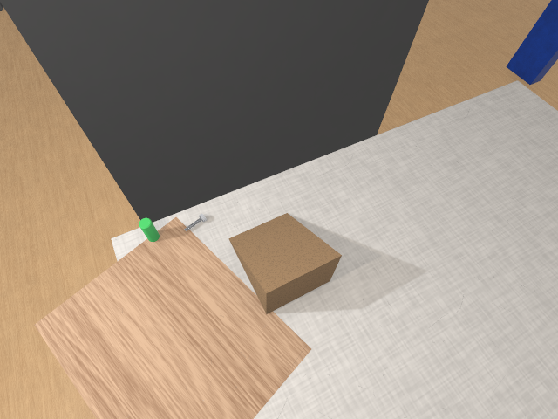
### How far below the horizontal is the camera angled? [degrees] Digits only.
58

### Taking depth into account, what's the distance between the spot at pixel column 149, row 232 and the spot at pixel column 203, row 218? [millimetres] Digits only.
89

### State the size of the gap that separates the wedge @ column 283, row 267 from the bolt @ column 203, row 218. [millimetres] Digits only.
52

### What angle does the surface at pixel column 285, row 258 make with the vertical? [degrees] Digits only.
55

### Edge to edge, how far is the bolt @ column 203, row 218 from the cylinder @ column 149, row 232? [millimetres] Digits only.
42

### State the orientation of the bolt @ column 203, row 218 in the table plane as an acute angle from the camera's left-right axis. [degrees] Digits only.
43

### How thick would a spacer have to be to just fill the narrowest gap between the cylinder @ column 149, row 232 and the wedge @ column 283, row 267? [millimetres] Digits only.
116

